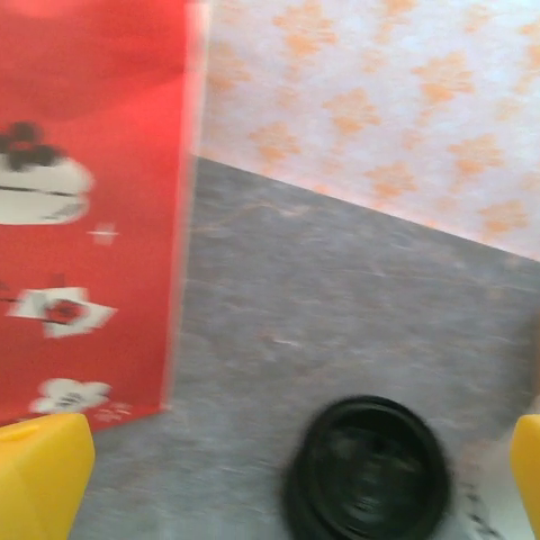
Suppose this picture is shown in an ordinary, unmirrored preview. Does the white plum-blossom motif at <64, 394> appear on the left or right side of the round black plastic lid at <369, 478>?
left
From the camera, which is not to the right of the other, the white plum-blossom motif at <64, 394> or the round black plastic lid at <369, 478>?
the white plum-blossom motif
